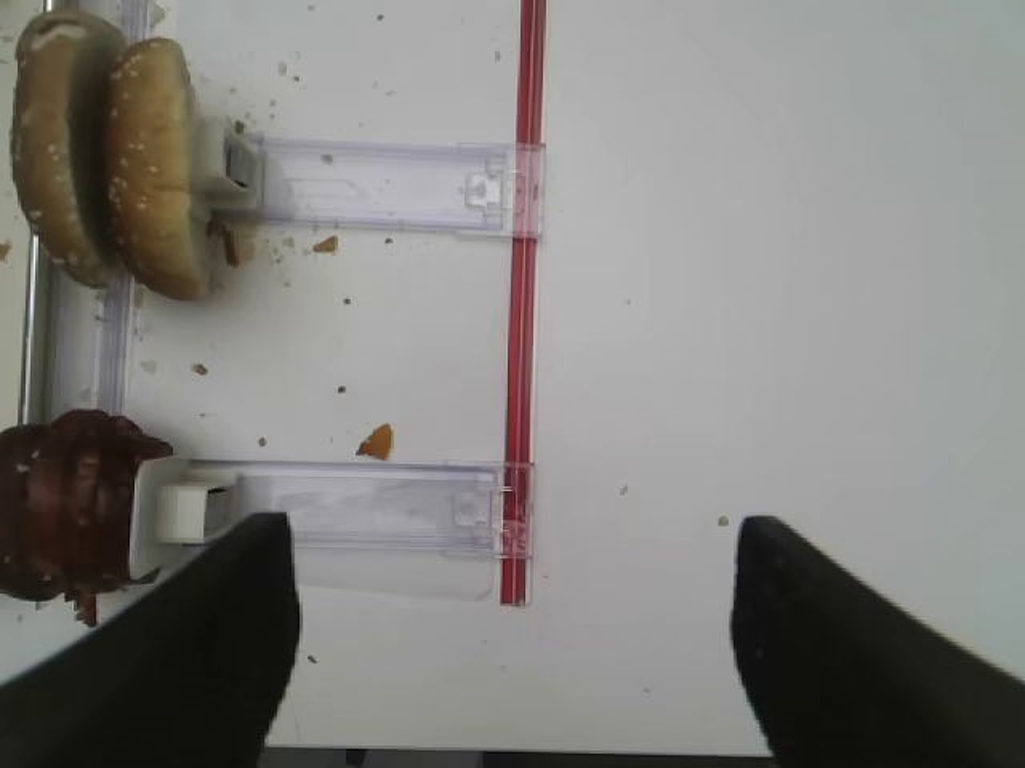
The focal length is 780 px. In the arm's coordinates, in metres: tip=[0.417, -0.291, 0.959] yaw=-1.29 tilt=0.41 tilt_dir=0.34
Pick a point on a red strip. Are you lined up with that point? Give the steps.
Red strip: pixel (535, 68)
Where the gripper would land: (524, 455)
Offset right in the image ≈ 0.004 m
Offset up in the image ≈ 0.162 m
Image right, in the arm's axes = (cos(yaw), sin(yaw)) = (cos(-1.29), sin(-1.29)) = (0.277, -0.961)
Image up, in the arm's axes = (-sin(yaw), cos(yaw)) = (0.961, 0.277)
Move = offset right × image right + offset up × image up = 0.004 × (0.277, -0.961) + 0.162 × (0.961, 0.277) = (0.157, 0.041) m
Target = tip + move = (0.417, -0.291) + (0.157, 0.041) = (0.574, -0.250) m
Length of the move = √(0.157² + 0.041²) = 0.162 m
Lined up (within 0.02 m)? 0.162 ≥ 0.02, so no
